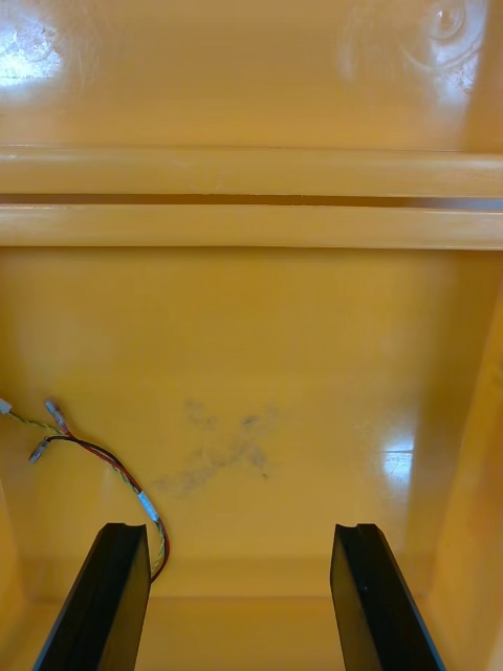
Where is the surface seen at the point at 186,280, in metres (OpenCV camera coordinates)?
(-0.030, -0.029, 0.221)

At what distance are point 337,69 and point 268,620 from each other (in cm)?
34.6

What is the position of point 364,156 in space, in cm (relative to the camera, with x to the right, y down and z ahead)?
(4.3, -6.3, 14.5)

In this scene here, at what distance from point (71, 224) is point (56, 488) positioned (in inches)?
7.57

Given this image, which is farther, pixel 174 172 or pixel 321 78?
pixel 321 78

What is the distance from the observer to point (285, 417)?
25.3 centimetres

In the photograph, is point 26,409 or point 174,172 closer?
point 174,172

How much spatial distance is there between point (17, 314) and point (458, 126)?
248mm

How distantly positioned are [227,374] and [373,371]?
86 mm

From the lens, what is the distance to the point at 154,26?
0.181m

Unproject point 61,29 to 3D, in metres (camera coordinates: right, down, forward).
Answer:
(-0.080, -0.135, 0.181)

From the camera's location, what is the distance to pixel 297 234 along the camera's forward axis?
0.152 metres

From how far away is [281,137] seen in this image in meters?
0.199

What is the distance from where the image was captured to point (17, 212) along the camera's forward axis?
5.79 inches

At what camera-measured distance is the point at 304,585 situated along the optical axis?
304mm

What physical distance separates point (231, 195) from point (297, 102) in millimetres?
82

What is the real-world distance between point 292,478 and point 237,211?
7.33 inches

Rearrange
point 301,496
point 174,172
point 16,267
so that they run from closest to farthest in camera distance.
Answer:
point 174,172
point 16,267
point 301,496

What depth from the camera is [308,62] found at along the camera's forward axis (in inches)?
7.40

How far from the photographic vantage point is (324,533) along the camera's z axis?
28.6 centimetres

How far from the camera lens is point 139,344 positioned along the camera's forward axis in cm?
23.3

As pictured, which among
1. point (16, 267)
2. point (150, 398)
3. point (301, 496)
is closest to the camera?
point (16, 267)

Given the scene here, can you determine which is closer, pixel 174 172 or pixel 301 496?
pixel 174 172
